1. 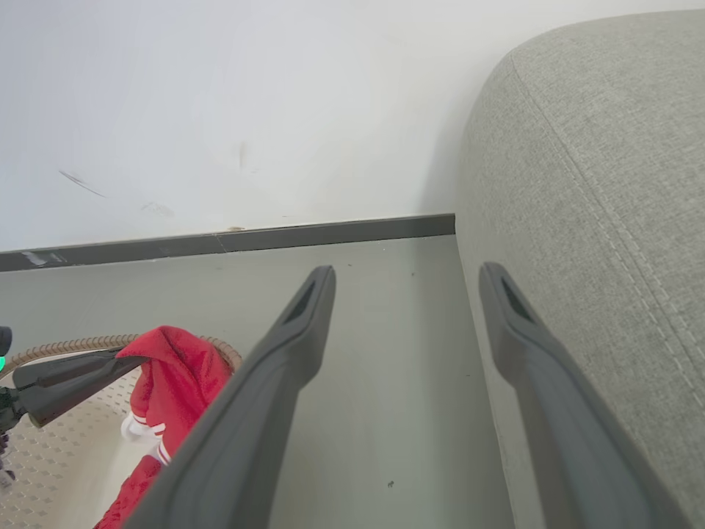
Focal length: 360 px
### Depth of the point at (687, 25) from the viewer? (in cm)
21.2 centimetres

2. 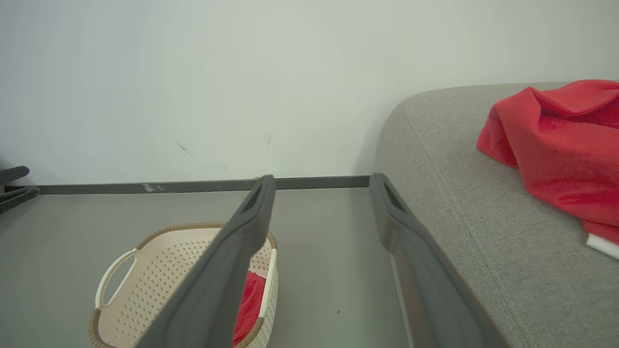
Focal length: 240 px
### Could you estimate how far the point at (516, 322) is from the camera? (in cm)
16.9 centimetres

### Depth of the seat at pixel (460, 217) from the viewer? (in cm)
24.0 centimetres

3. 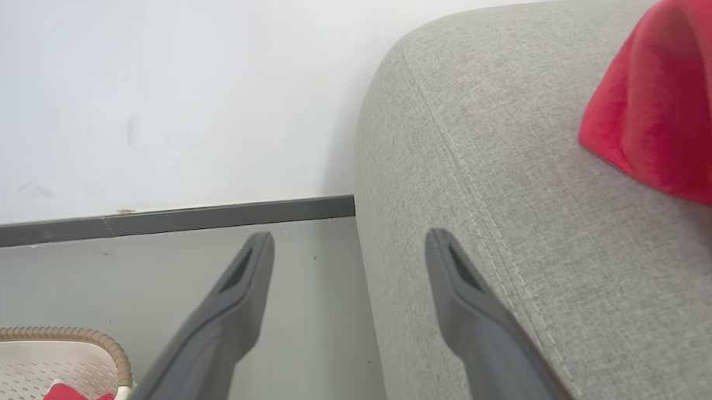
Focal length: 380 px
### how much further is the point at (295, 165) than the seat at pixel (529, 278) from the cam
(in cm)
36.9 centimetres

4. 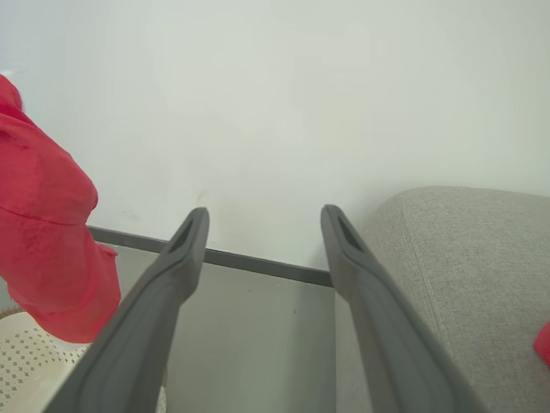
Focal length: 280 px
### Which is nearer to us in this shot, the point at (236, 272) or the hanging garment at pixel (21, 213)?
the hanging garment at pixel (21, 213)

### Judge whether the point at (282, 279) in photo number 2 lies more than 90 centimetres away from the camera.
no

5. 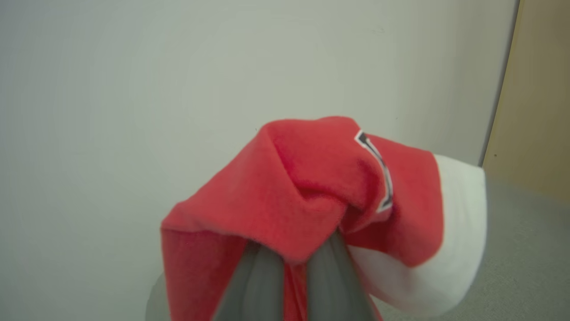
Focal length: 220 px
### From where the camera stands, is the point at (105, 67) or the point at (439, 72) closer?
the point at (105, 67)

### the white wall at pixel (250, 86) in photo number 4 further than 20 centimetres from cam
yes

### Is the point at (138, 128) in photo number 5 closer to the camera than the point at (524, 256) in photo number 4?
no

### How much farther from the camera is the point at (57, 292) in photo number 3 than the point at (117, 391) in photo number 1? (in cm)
7.1 centimetres

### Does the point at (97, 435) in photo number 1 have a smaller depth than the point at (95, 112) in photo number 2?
yes

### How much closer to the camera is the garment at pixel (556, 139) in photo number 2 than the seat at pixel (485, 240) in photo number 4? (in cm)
9.7 centimetres

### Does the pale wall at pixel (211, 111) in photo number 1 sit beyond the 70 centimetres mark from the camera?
no

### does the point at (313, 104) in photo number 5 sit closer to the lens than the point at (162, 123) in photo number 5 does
no

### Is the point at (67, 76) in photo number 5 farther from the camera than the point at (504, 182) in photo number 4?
no

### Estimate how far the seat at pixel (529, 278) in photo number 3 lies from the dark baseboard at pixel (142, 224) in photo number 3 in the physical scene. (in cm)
56.4 centimetres

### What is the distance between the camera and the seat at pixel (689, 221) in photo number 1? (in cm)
12.8 centimetres

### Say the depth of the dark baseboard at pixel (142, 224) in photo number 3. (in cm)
56.0 centimetres

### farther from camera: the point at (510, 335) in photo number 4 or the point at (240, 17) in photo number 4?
the point at (240, 17) in photo number 4

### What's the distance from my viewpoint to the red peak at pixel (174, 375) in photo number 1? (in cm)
29.7 centimetres

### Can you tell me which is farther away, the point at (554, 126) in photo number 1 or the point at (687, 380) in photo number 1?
the point at (554, 126) in photo number 1

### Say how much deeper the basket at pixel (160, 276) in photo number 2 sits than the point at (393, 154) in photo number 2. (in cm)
8.7 centimetres

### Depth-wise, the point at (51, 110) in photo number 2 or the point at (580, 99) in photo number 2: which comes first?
the point at (580, 99) in photo number 2

